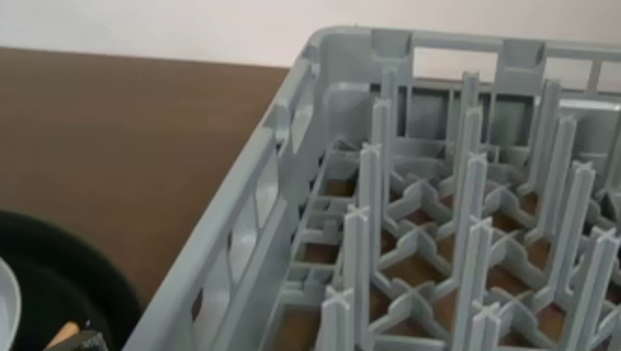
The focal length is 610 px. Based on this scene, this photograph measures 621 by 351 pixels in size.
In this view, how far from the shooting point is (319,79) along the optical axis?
420 mm

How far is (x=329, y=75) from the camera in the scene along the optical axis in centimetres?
44.1

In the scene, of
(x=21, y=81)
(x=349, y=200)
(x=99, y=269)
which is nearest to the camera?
(x=99, y=269)

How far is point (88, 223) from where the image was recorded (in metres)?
0.424

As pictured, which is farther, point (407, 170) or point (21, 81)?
point (21, 81)

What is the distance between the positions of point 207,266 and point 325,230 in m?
0.154

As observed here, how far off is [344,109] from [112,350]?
0.754 feet

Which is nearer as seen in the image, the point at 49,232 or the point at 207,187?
the point at 49,232

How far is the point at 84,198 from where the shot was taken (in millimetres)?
448

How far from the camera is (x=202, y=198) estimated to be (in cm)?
44.2

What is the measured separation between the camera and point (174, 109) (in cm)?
56.2

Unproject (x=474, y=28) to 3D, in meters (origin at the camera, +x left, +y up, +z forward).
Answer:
(-0.163, 0.144, 0.575)

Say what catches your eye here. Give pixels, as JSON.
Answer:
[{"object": "dishwasher rack", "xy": [552, 185]}]

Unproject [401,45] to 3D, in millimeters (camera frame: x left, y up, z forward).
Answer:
(-68, 95, 435)

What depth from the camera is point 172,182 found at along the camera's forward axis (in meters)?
0.463

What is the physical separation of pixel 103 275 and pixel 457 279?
0.196 metres

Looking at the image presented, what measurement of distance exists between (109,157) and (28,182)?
5.6 cm

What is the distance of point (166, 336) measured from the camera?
0.206 metres
